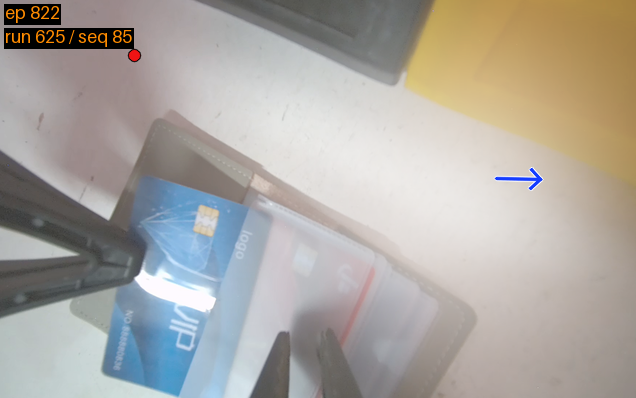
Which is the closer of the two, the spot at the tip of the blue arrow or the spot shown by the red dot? The spot at the tip of the blue arrow
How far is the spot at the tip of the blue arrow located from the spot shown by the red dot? 7.7 inches
